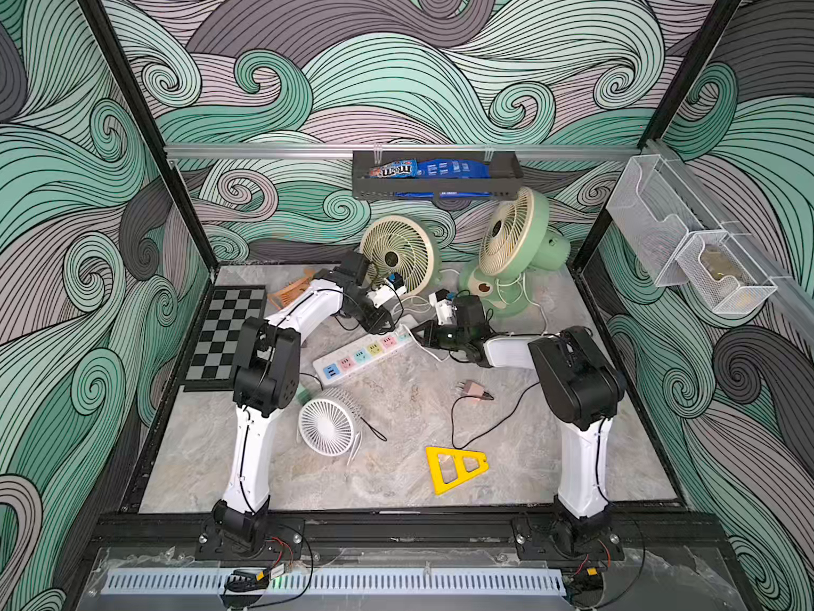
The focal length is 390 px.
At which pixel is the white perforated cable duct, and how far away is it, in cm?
(202, 581), 70.9 cm
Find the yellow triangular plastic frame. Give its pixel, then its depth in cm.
(440, 485), 80.7 cm
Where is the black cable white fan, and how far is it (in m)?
(329, 420), 0.796 m
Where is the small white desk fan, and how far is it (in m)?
(328, 422), 0.798 m
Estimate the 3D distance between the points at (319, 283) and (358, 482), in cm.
43.1
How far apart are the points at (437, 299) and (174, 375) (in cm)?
72.4
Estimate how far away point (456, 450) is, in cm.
84.6
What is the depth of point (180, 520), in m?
0.781
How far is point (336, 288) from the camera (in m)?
0.732
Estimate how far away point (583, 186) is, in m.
1.067
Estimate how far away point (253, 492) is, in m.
0.632
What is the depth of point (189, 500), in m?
0.796
